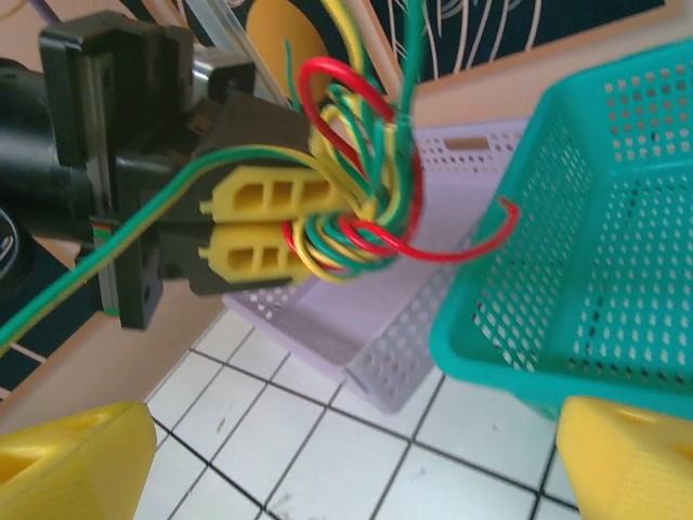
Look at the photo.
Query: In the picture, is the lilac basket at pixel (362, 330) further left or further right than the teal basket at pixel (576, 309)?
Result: left
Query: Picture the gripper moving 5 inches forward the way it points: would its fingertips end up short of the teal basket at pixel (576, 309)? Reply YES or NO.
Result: YES
